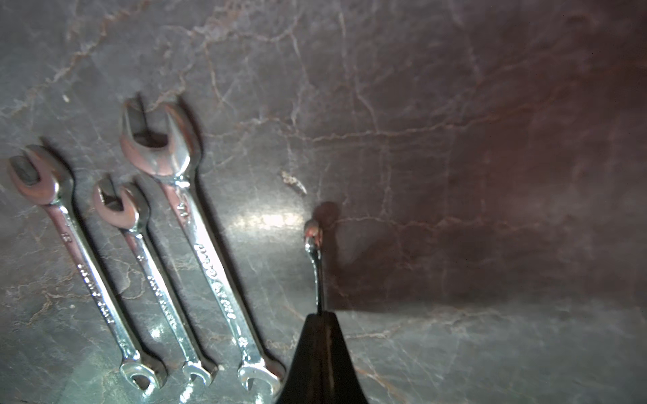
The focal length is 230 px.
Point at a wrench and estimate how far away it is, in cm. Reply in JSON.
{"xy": [124, 212], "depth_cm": 10.3}
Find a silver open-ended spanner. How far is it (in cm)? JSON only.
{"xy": [147, 377], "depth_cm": 15.2}
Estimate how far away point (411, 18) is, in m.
0.064
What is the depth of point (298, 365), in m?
0.068
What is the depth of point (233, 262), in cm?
10.7
